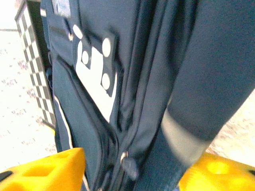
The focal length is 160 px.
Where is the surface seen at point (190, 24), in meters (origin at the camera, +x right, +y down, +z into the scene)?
(0.033, -0.038, 0.081)

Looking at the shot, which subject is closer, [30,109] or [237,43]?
[237,43]

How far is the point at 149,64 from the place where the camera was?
0.330 ft

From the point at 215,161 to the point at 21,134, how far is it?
0.66 meters

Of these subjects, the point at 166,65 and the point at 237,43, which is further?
the point at 166,65

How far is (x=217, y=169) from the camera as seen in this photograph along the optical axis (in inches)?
2.82

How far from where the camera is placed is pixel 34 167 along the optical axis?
7.0 cm

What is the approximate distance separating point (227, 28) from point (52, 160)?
0.318 ft

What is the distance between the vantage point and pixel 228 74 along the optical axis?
65 mm

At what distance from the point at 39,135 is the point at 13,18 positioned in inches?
16.86

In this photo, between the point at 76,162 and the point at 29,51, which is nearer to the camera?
the point at 76,162

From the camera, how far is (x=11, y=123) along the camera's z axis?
0.55m

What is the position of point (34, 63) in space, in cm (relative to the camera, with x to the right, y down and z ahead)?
(-27.8, -9.6, 45.6)

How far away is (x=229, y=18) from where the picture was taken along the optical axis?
0.06m

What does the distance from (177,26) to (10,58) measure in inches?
27.00

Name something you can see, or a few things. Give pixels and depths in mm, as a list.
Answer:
- checkerboard (31, 47): 431 mm

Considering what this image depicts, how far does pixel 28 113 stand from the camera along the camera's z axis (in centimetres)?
58.3

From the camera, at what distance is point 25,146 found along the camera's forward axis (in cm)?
56.1
